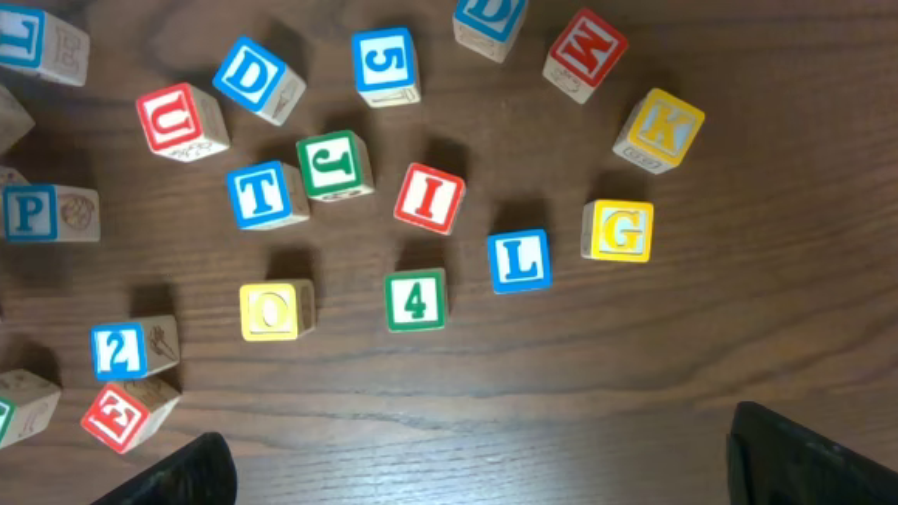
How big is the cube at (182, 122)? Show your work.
True size ≈ 3.9 cm
Edges: (146, 135), (218, 111)
Size in the image = sqrt((218 - 146)^2 + (135 - 111)^2) = 76 px
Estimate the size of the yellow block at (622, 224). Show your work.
True size ≈ 3.0 cm
Edges: (619, 261), (624, 202)
Size in the image = sqrt((624 - 619)^2 + (261 - 202)^2) = 59 px
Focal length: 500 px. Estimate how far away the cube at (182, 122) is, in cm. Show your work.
Depth = focal length * true size / size in the image = 500 * 3.9 / 76 = 25.7 cm
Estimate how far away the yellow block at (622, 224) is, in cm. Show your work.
Depth = focal length * true size / size in the image = 500 * 3.0 / 59 = 25.4 cm
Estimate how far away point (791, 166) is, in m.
0.282
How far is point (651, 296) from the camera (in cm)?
28.9
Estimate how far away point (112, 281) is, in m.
0.300
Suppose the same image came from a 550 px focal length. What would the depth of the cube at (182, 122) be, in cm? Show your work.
Depth = focal length * true size / size in the image = 550 * 3.9 / 76 = 28.2 cm
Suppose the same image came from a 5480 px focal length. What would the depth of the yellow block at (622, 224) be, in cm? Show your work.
Depth = focal length * true size / size in the image = 5480 * 3.0 / 59 = 278.6 cm
